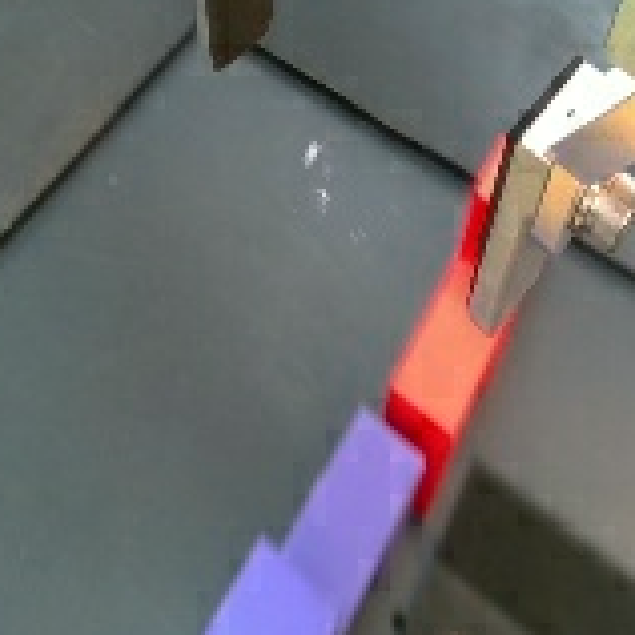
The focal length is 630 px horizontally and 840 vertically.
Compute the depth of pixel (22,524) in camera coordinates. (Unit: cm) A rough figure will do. 30 cm
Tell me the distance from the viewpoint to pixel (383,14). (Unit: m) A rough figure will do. 0.40 m
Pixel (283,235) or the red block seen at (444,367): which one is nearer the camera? the red block seen at (444,367)
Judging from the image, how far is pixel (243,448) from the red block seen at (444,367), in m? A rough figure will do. 0.11 m
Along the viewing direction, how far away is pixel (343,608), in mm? 222 mm
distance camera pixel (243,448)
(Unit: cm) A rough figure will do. 32 cm
